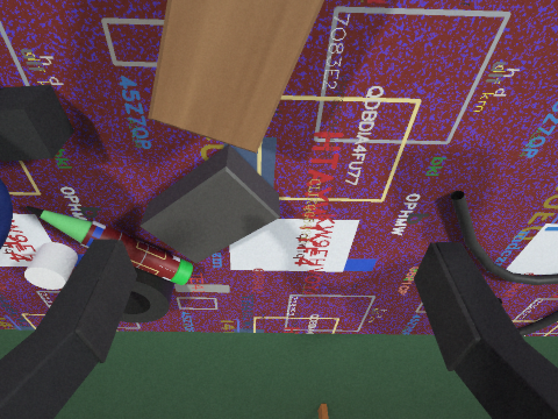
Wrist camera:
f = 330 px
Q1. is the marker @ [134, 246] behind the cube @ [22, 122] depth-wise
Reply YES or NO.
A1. YES

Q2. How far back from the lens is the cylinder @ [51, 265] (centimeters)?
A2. roughly 19.9 cm

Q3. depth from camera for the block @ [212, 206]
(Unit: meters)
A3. roughly 0.166 m

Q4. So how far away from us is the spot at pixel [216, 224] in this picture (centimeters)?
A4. roughly 17.4 cm

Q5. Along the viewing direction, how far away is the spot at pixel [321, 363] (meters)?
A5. roughly 1.834 m

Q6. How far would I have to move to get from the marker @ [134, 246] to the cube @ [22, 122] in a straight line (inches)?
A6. roughly 3.7 in

